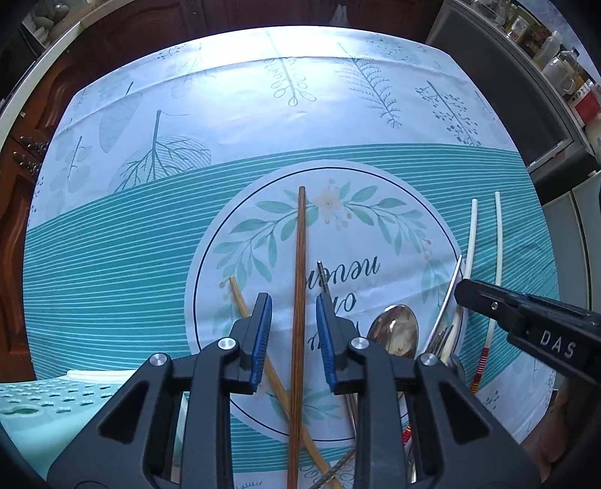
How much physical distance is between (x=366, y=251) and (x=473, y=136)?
24.0cm

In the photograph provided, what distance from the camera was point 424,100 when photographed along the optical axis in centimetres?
22.4

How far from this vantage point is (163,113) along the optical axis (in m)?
0.198

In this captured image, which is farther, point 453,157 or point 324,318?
point 453,157

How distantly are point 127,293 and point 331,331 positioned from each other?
0.162m

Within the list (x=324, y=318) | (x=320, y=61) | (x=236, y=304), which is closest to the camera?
(x=324, y=318)

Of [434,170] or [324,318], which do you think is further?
[434,170]

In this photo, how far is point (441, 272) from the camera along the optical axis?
16.6cm

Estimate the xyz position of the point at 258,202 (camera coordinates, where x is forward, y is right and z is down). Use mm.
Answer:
(173, -29, -28)

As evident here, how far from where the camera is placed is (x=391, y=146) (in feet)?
0.644

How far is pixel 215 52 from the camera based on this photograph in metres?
0.232

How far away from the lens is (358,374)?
7.6cm

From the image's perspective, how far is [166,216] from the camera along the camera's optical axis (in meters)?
0.167

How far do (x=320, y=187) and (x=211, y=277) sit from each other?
0.354 ft

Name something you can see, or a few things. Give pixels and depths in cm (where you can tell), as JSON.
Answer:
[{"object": "worktop", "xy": [113, 263], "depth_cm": 15.3}, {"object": "light bamboo chopstick", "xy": [240, 297], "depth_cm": 15.3}, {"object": "green perforated basket", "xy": [45, 398]}, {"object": "dark wooden chopstick", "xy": [301, 282], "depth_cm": 15.8}, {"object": "larger spoon", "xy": [394, 327], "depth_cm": 15.1}]

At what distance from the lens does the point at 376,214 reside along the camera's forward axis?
176 mm

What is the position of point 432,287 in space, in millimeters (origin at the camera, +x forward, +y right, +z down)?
(162, 110, 39)

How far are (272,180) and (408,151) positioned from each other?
137 mm
